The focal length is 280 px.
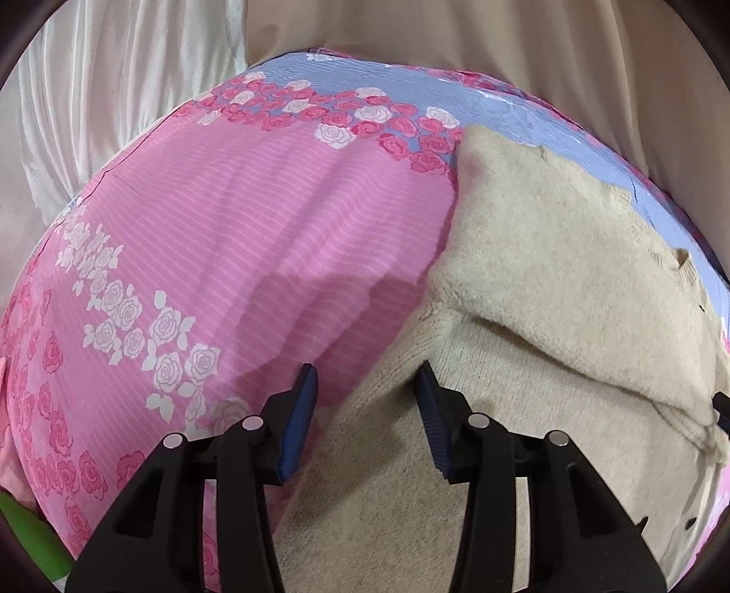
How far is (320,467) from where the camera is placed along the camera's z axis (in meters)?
0.098

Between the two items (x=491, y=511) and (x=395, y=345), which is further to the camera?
(x=395, y=345)

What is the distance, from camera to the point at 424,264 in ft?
0.512

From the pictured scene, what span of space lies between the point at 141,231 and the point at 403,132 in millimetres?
237

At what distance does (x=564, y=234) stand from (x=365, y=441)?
17.1 cm

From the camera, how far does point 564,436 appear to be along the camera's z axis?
6.4 cm

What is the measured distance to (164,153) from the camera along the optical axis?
21.5cm

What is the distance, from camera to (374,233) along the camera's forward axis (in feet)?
0.537

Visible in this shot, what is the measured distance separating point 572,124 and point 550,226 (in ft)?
1.305

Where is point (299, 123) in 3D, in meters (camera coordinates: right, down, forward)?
(-0.061, -0.164, 0.223)

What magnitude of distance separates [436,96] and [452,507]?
37.9cm

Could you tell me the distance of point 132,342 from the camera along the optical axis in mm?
128

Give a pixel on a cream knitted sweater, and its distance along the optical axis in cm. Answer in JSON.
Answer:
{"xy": [570, 283], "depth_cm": 13.1}

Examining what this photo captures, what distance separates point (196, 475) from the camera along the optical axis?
0.061 meters

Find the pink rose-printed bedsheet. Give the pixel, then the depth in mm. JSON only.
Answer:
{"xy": [228, 237], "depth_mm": 160}

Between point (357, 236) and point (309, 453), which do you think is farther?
point (357, 236)

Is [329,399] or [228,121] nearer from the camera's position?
[329,399]

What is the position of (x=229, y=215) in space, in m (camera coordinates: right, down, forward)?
(-0.092, -0.056, 0.170)

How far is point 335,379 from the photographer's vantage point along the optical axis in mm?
125

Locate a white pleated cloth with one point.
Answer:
(114, 91)
